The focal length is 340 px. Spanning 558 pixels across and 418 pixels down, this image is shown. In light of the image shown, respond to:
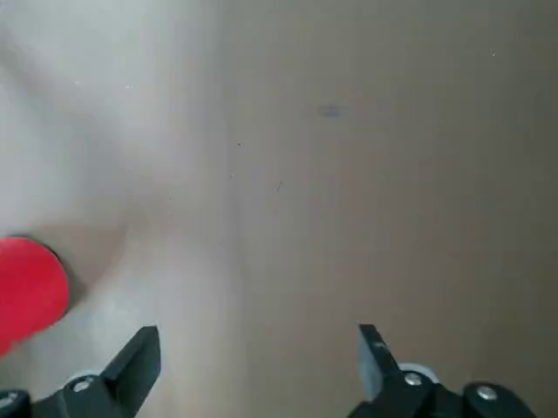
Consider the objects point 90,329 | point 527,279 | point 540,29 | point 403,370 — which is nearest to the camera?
point 403,370

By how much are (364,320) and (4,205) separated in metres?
0.688

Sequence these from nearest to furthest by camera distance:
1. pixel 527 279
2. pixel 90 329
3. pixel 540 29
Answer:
pixel 540 29 → pixel 527 279 → pixel 90 329

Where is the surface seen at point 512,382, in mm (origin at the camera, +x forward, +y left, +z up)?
(615, -426, -317)

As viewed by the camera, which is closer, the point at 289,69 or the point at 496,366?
the point at 289,69

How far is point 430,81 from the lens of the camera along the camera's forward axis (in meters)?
0.549

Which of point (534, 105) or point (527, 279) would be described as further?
point (527, 279)

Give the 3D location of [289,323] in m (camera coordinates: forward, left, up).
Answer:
(0.618, -0.016, -0.207)

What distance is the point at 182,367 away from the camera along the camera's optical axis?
64.0cm

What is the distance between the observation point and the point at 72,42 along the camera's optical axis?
0.565 metres

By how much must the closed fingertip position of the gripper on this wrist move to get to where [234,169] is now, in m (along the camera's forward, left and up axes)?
(0.428, 0.069, 0.126)

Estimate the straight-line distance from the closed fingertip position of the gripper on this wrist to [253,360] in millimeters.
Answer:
529

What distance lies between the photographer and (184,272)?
613 millimetres

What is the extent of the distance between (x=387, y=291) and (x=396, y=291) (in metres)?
0.015

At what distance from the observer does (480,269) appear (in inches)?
23.18

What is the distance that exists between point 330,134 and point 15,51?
553mm

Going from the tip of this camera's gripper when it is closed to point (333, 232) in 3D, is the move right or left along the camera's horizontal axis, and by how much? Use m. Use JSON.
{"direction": "right", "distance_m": 0.102}

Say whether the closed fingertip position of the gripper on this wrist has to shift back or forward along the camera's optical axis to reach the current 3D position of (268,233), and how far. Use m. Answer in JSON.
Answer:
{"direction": "forward", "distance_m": 0.441}

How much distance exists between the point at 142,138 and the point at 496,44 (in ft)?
1.981

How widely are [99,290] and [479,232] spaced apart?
692 millimetres

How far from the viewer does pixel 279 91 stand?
0.562 meters

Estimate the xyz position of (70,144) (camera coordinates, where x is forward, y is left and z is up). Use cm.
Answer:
(59.0, 37.0, 11.6)

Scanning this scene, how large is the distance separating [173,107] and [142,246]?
254mm

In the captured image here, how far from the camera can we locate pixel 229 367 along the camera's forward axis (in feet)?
2.084

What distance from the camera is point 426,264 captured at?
1.940 feet

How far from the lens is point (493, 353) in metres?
0.609
